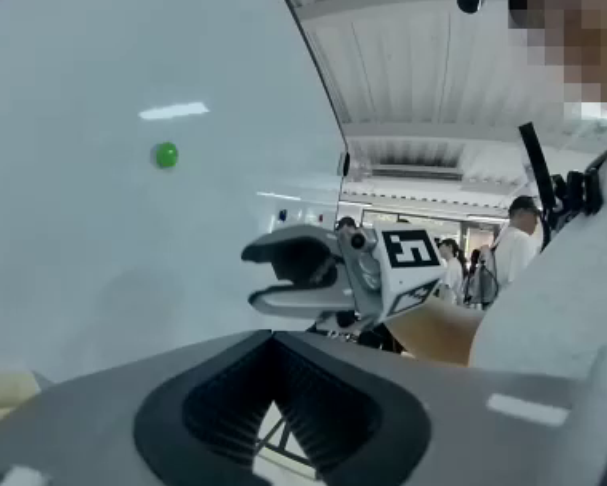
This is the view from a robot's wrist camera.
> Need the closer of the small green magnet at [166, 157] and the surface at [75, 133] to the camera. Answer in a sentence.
Between the surface at [75, 133] and the small green magnet at [166, 157], the nearer to the camera turns out to be the surface at [75, 133].
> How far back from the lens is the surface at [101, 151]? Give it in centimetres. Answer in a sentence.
Along the camera's viewing axis, the surface at [101, 151] is 16.9 cm out.
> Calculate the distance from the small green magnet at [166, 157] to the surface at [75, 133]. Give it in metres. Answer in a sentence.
Measured in 3D, the distance from the small green magnet at [166, 157] to the surface at [75, 133] is 0.108 m.
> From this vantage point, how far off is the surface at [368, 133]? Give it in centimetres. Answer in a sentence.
Looking through the camera, the surface at [368, 133] is about 305.2 cm away.
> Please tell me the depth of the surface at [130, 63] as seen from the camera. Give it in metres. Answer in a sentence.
Along the camera's viewing axis, the surface at [130, 63] is 0.166 m out.
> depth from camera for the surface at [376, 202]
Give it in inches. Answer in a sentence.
Measured from the camera, the surface at [376, 202] is 223.8 in away.
